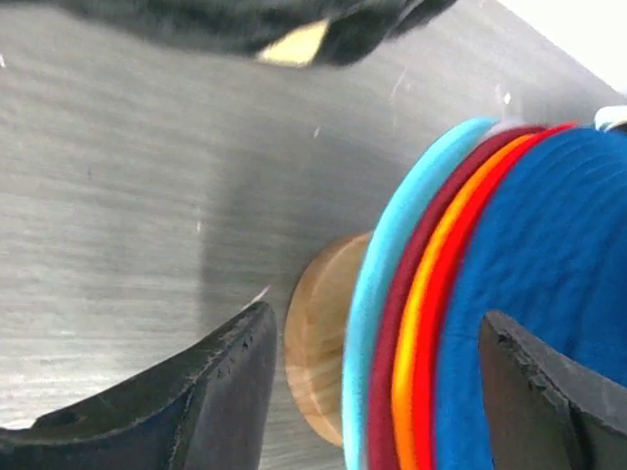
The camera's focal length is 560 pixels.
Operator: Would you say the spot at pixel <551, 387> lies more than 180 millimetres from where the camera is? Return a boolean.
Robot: False
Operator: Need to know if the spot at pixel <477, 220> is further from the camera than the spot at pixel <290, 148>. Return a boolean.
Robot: False
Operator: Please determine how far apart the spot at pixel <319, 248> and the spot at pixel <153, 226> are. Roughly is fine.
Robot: Approximately 114 millimetres.
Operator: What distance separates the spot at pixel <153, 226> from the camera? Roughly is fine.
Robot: Approximately 315 millimetres.
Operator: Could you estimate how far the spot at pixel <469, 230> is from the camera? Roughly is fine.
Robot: Its depth is about 224 millimetres.
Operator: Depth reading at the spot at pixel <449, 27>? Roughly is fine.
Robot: Roughly 502 millimetres from the viewpoint.
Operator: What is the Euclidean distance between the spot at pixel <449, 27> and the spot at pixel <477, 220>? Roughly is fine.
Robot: I'd say 337 millimetres.
